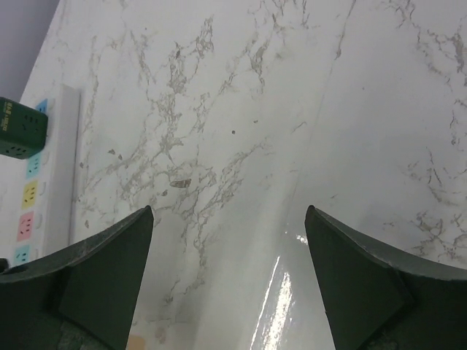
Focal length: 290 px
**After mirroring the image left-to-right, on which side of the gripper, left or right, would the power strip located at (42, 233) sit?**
Right

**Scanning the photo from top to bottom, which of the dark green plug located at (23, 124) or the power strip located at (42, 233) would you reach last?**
The power strip

